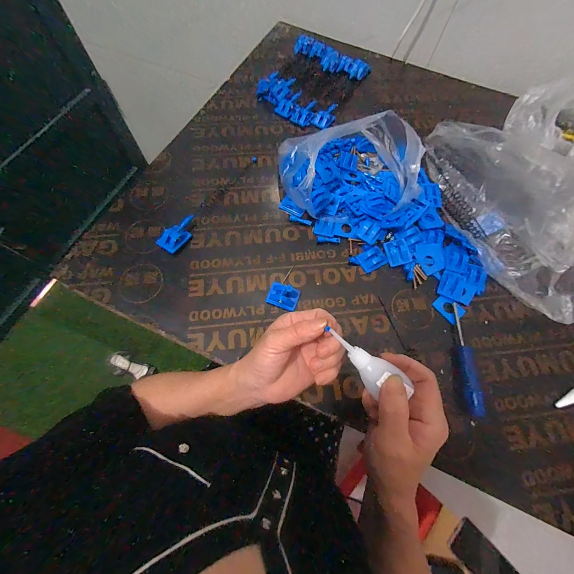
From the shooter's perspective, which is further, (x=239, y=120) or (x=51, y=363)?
(x=239, y=120)

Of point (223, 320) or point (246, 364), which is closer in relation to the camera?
point (246, 364)

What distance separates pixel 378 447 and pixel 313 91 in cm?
65.0

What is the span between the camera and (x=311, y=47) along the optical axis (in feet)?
2.048

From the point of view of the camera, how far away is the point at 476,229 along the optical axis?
44.5 cm

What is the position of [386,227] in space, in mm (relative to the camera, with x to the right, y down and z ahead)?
(163, -98, 433)

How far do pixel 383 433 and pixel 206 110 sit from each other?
638mm

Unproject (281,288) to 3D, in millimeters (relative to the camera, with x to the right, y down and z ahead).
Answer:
(-8, 2, 394)

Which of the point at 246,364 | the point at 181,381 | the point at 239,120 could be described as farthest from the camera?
the point at 239,120

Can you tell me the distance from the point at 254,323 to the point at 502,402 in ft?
1.154

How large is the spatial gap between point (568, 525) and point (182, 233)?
0.620 m

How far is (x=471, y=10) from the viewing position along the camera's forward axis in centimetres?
55.5

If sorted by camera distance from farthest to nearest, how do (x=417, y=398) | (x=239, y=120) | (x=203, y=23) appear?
(x=203, y=23) → (x=239, y=120) → (x=417, y=398)

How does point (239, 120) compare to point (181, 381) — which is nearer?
point (181, 381)

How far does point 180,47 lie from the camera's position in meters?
0.611

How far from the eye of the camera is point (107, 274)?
0.402 metres

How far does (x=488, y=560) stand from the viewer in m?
0.548

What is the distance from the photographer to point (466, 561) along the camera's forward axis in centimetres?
53.9

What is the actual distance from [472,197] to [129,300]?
0.594 m

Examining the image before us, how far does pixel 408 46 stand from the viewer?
2.072 feet

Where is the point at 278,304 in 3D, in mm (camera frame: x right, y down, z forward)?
(-12, 26, 387)

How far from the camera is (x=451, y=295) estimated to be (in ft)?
1.327

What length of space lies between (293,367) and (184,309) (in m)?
0.191
